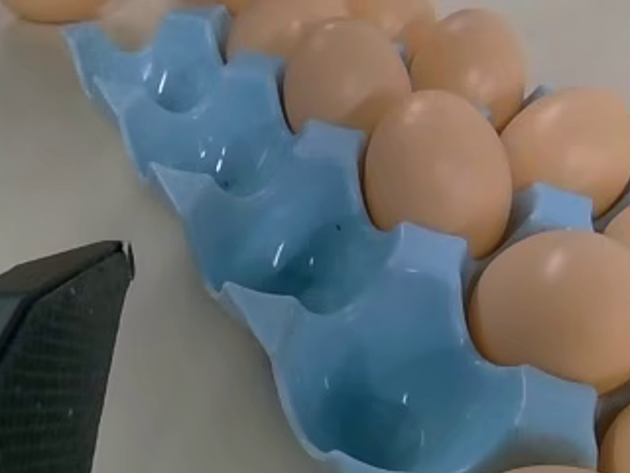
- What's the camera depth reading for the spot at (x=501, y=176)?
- Approximately 21.7 centimetres.
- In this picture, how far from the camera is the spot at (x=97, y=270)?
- I'd estimate 9.1 centimetres.
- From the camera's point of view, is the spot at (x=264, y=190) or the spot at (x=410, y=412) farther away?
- The more distant is the spot at (x=264, y=190).
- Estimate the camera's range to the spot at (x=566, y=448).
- Around 16.6 centimetres.
